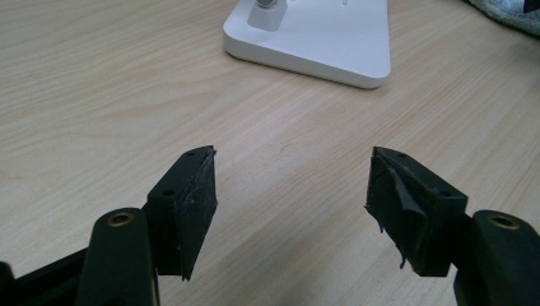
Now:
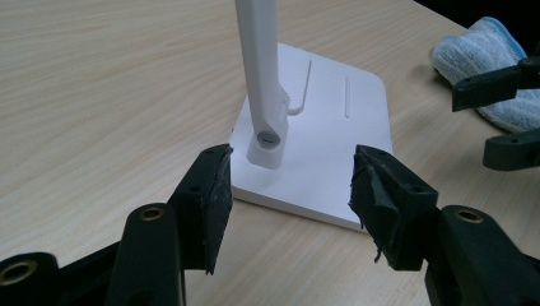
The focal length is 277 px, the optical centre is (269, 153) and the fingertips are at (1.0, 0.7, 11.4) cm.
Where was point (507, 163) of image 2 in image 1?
out of view
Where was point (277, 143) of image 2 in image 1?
[274, 3]
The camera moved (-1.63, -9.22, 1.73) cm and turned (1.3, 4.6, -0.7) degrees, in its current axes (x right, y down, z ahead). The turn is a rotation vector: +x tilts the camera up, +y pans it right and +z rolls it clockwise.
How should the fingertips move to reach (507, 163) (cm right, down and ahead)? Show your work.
In image 1: out of view, so can't triangulate
Estimated depth ≈ 15.7 cm
Right of the camera = (x − centre x) × depth ÷ focal length = (507 − 269) × 15.7 ÷ 277 = 13.5 cm
Down from the camera = (y − centre y) × depth ÷ focal length = (163 − 153) × 15.7 ÷ 277 = 0.6 cm
From the fingertips = (right, down, depth) − fingertips = (13.5, 0.6, 15.7) − (1.0, 0.7, 11.4) = (12.5, -0.1, 4.3) cm
Between the fingers? no
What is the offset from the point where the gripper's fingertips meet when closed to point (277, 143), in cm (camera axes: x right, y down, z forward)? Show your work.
In image 1: (274, 3)
Lens distortion: small
Corrected for the turn = (274, 3) rotated by (-1.3, -4.6, 0.7) degrees = (254, 11)
Disparity in y = 11 − 143 = -132 px
Pixels from centre = 11 − 153 = -142 px
Depth = (focal length × move down − pixels from centre × move ahead) ÷ disparity = (277 × (-9.22) − (-142) × 1.73) ÷ (-132) = (-2553.94 − (-245.66)) ÷ (-132) = -2308.28 ÷ (-132) = 17.5 cm
Right of the camera = (x − centre x) × depth ÷ focal length = (277 − 269) × 17.5 ÷ 277 = 0.5 cm
Down from the camera = (y − centre y) × depth ÷ focal length = (143 − 153) × 17.5 ÷ 277 = -0.6 cm
From the fingertips = (right, down, depth) − fingertips = (0.5, -0.6, 17.5) − (1.0, 0.7, 11.4) = (-0.5, -1.3, 6.1) cm
Between the fingers? no
